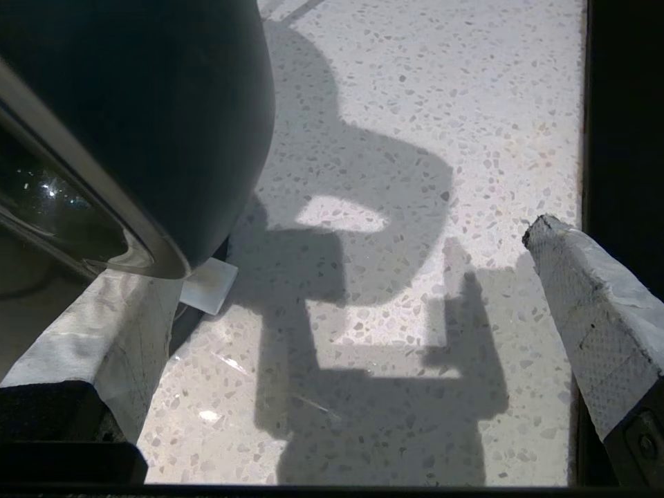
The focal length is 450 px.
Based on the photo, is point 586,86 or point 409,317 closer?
point 409,317

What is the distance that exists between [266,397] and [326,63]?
0.170 metres

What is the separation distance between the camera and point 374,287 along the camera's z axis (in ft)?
0.611

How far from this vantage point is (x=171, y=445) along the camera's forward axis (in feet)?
0.550

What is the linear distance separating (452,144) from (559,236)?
10.4cm

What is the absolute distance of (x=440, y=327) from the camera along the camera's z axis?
177 mm

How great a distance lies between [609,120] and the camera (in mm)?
202

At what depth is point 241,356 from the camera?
0.179 metres

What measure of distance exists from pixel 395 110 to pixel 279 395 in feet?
0.472

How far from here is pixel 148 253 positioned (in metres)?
0.081

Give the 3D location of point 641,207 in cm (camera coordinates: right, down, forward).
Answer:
(12.6, -1.7, 18.4)

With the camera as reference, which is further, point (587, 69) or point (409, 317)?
point (587, 69)

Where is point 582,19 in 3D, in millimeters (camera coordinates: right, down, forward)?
(126, -116, 229)

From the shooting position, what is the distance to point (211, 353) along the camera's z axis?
0.181 meters

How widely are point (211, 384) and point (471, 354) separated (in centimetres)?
10.2

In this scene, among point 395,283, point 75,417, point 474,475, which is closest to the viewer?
point 75,417

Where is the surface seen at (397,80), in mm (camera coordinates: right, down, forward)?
(33, -85, 228)

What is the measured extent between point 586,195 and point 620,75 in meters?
0.066

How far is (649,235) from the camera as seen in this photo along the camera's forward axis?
17.9cm

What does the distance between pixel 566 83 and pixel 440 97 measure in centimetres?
5.9

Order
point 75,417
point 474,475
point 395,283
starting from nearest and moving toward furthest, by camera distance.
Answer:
point 75,417, point 474,475, point 395,283

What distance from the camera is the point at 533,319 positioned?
0.175 m

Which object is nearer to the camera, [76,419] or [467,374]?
[76,419]
